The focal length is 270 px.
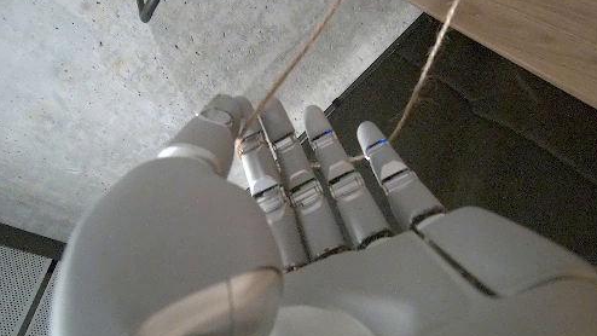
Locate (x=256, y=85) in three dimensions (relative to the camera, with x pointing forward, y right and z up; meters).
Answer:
(0.914, -0.138, 0.249)

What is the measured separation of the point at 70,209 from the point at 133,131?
0.451 metres

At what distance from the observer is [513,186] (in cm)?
43.1

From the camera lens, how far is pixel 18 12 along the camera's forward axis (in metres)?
0.677

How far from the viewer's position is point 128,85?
0.829 metres

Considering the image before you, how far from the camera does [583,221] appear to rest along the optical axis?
354mm

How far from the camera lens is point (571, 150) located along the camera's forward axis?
1.336 feet

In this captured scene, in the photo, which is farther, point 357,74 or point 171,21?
point 357,74

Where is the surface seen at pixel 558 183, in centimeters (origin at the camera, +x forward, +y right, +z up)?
(39.4, 38.3, -2.2)

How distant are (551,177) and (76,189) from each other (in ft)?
4.427

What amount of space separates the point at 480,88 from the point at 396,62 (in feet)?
0.951

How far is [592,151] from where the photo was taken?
0.390 m

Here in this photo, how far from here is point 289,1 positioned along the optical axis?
2.604 ft

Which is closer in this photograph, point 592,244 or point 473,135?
point 592,244

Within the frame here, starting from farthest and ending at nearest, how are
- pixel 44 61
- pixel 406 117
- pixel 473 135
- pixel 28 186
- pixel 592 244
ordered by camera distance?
1. pixel 28 186
2. pixel 44 61
3. pixel 406 117
4. pixel 473 135
5. pixel 592 244

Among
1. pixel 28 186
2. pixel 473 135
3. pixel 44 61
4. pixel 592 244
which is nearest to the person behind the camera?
pixel 592 244

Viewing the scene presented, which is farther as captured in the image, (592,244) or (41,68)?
(41,68)

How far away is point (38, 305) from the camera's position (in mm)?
961

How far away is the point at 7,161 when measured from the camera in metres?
0.881

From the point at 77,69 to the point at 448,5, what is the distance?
38.26 inches

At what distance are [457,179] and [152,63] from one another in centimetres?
83.8

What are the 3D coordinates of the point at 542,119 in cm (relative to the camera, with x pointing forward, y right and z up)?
(45.7, 40.8, 7.4)

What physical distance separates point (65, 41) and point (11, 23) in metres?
0.104
